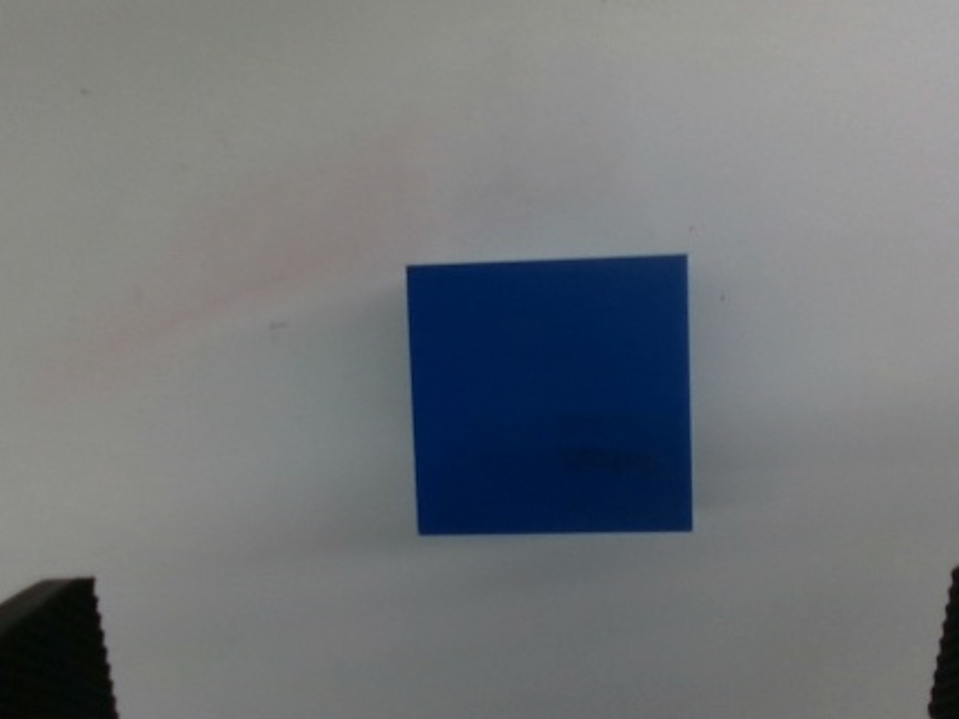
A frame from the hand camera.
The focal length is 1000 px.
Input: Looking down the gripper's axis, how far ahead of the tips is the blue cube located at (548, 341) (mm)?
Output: 60 mm
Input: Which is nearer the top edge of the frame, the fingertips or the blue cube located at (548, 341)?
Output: the blue cube located at (548, 341)
